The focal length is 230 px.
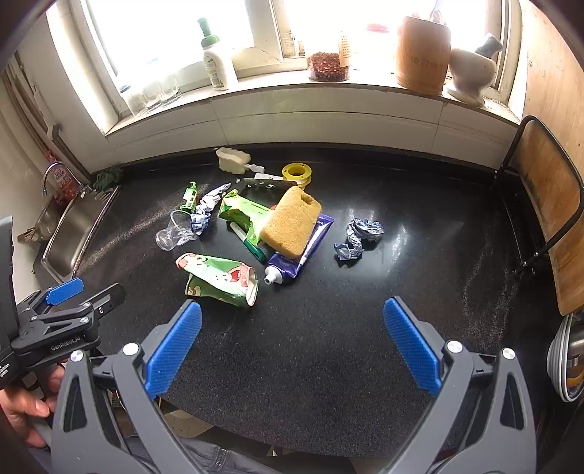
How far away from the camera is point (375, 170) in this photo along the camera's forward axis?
420mm

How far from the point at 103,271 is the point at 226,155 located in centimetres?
41.5

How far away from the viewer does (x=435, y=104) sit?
28.0cm

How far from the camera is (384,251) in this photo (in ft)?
1.08

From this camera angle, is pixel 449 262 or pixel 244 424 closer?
pixel 244 424

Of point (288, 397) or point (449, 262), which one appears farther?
point (449, 262)

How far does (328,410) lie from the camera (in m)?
0.22

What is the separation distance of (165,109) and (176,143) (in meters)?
0.11

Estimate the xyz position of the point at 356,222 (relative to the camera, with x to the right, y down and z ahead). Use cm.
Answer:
(9.2, -2.2, 31.9)

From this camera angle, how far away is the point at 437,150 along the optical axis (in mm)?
360

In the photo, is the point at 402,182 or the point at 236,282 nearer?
the point at 236,282

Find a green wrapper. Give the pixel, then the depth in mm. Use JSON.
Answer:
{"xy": [243, 215], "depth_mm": 349}

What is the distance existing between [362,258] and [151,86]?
639 millimetres

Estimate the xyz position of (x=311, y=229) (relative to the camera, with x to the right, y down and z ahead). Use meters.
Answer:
(0.026, -0.013, 0.327)

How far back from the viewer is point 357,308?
0.29 m

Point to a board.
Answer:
(548, 204)

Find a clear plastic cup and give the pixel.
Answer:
(173, 230)

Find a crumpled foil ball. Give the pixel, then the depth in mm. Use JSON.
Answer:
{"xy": [358, 237], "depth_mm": 328}

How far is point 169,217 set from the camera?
43.7 cm

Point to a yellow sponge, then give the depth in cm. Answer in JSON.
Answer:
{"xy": [292, 224], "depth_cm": 31.4}

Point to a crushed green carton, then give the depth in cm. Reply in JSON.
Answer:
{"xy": [219, 279], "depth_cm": 30.0}

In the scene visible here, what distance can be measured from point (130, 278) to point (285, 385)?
36.9cm

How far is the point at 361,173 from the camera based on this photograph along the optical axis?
421 mm
